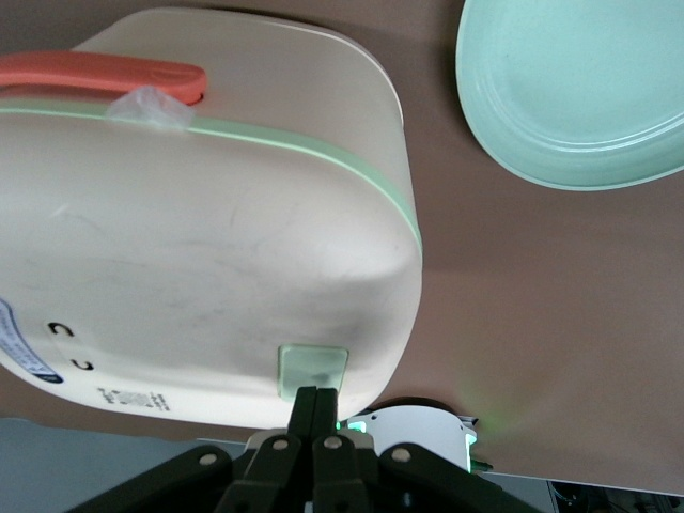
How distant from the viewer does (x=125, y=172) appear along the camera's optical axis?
119 millimetres

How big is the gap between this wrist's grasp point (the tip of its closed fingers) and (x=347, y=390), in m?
0.020

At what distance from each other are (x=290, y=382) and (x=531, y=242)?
265mm

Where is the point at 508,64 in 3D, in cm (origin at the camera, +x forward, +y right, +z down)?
(24.3, 9.6, -11.5)

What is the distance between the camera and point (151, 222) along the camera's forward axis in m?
0.119

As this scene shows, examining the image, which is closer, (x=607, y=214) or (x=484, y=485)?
(x=484, y=485)

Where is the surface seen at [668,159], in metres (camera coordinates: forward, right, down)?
(0.268, 0.212, -0.064)

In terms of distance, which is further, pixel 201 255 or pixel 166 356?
pixel 166 356

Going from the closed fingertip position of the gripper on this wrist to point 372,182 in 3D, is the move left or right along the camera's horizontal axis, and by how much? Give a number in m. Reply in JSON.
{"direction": "right", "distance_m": 0.018}

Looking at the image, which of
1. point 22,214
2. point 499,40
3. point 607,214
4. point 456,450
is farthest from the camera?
point 456,450

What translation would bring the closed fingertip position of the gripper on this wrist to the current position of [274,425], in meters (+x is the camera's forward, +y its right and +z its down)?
(0.050, -0.026, 0.031)

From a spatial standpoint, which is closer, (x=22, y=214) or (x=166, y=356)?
(x=22, y=214)

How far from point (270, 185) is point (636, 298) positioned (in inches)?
16.00

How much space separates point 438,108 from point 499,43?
5.2cm

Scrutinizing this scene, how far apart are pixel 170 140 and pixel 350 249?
0.063 metres

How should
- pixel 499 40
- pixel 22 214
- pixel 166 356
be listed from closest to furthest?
pixel 22 214
pixel 166 356
pixel 499 40

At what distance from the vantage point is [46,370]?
0.173 metres

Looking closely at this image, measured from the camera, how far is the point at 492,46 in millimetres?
234

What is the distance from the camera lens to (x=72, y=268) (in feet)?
0.418

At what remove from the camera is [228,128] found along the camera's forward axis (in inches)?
5.06

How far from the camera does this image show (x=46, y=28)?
0.824 ft

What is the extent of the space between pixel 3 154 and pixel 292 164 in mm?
84

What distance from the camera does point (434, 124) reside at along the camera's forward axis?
0.919ft

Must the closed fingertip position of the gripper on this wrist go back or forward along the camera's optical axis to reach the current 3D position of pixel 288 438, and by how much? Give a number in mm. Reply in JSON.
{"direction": "back", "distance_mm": 44}

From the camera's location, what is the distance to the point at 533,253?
35.9 cm

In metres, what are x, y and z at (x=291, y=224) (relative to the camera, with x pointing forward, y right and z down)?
(0.122, -0.016, -0.010)

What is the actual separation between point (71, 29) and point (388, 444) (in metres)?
0.525
